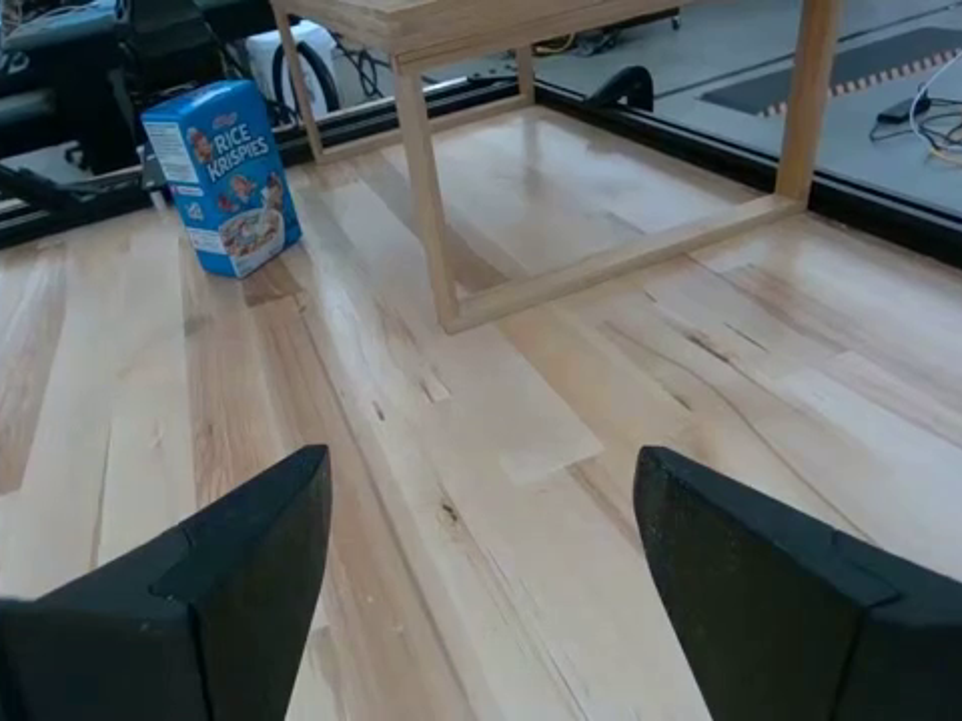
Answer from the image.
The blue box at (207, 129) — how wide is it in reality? For the blue box at (207, 129), the width is 8.3 centimeters.
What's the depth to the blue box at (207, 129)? Relative to the camera, the blue box at (207, 129) sits at a depth of 43.5 centimeters.
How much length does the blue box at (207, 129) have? End to end, the blue box at (207, 129) spans about 12.7 centimeters.
